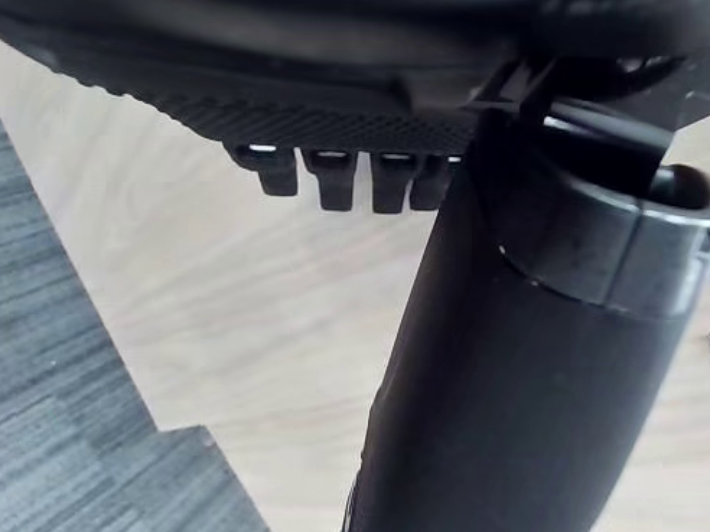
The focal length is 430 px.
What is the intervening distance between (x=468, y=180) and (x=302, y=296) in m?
0.290

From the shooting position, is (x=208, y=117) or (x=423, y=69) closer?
(x=423, y=69)

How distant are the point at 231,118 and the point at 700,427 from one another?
25.5cm

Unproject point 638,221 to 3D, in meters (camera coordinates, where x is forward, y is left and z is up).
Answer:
(0.043, -0.030, 0.005)

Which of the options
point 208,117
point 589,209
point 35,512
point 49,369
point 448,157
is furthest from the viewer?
point 49,369

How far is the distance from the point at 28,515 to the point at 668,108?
0.695m

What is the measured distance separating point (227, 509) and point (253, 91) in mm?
720

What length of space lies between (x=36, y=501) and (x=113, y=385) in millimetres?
145

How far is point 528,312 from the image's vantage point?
0.156ft

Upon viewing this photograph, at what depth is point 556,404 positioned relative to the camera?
0.050 metres

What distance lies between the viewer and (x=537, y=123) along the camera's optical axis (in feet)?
0.167

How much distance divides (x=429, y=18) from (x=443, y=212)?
22 mm

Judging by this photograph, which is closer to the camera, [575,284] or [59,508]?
[575,284]

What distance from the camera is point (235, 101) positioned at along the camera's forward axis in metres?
0.073

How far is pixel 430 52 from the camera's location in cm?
5.1

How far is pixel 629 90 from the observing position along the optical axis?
0.056 meters

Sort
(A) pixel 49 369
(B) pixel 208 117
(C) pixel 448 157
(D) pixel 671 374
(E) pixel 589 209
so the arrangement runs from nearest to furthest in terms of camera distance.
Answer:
(E) pixel 589 209 → (B) pixel 208 117 → (C) pixel 448 157 → (D) pixel 671 374 → (A) pixel 49 369

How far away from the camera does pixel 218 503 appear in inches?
25.52

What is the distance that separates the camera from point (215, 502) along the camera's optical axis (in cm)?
64.6

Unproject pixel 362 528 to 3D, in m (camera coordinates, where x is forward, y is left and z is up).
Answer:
(0.069, -0.001, -0.042)

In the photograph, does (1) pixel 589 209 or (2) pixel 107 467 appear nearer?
(1) pixel 589 209

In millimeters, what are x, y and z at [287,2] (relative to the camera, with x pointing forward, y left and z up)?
(46, 7, 27)

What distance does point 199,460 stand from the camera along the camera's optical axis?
0.651 meters
